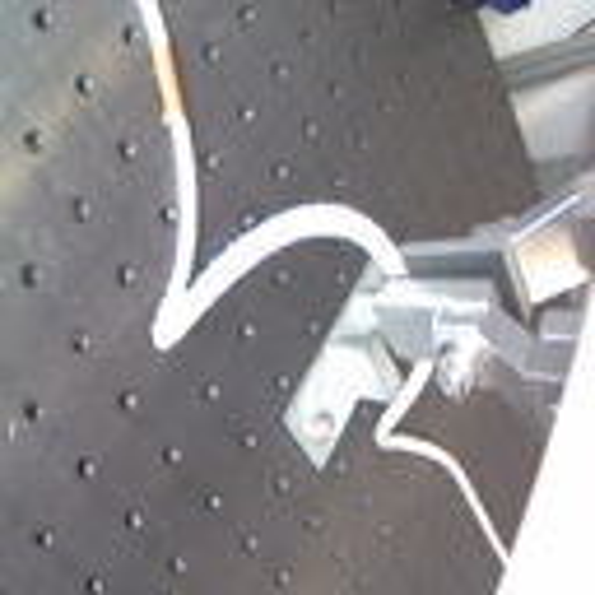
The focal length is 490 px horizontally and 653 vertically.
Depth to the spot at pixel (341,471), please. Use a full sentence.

In camera coordinates, the spot at pixel (341,471) has a depth of 23.3 centimetres.

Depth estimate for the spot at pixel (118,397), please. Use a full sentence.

The estimated depth of the spot at pixel (118,397) from the camera is 16.7 centimetres.

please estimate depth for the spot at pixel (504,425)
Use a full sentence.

From the lens, the spot at pixel (504,425) is about 33.1 centimetres away.

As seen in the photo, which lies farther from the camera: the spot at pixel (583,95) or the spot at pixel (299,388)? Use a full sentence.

For the spot at pixel (583,95) versus the spot at pixel (299,388), the deeper object is the spot at pixel (583,95).

